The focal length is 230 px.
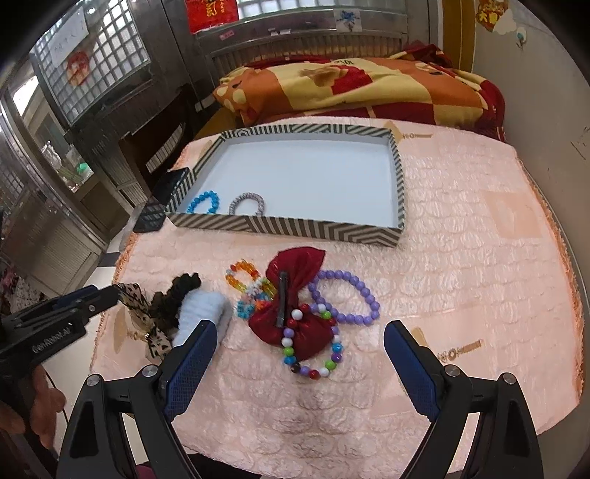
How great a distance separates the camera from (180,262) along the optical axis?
28.8cm

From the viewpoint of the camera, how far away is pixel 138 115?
23.78 inches

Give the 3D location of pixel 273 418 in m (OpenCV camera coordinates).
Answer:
(-0.023, 0.149, 0.178)

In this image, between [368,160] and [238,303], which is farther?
[368,160]

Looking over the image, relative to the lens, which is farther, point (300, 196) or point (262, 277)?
point (300, 196)

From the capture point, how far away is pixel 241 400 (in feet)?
0.623

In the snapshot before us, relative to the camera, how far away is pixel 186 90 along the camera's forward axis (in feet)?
1.766

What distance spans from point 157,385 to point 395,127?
1.568ft

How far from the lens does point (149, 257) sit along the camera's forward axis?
0.302 m

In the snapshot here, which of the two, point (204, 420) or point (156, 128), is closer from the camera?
point (204, 420)

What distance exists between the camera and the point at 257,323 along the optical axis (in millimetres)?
215

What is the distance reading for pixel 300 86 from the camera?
342 millimetres

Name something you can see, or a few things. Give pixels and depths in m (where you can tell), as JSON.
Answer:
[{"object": "blue bead bracelet", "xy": [203, 203]}, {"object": "dark red bow clip", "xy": [295, 299], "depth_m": 0.211}, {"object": "purple bead bracelet", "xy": [345, 297]}, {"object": "silver-lilac bracelet", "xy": [247, 203]}, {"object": "orange bead bracelet", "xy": [242, 275]}, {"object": "striped tray", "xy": [332, 230], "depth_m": 0.247}]

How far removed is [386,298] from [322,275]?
0.073m

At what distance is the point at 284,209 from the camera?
300 mm

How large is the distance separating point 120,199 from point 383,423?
59.58 inches

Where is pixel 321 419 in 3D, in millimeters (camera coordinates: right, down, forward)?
(22, 146, 172)

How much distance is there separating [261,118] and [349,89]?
0.195 meters
